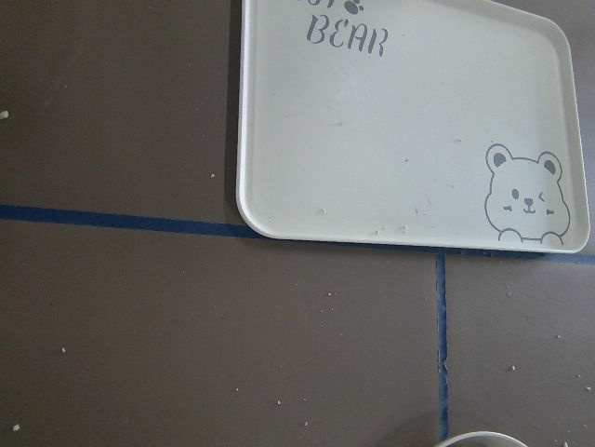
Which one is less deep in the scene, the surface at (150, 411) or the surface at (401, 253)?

The nearer one is the surface at (150, 411).

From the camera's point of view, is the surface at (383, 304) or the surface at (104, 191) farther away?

Farther: the surface at (383, 304)

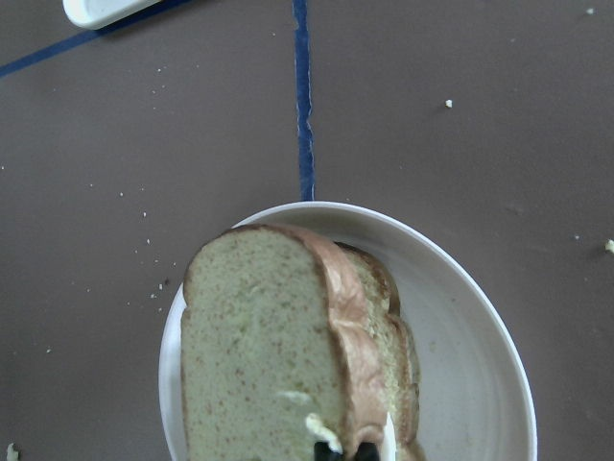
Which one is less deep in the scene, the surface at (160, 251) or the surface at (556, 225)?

The nearer one is the surface at (556, 225).

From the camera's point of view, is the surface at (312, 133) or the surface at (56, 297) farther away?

Farther: the surface at (56, 297)

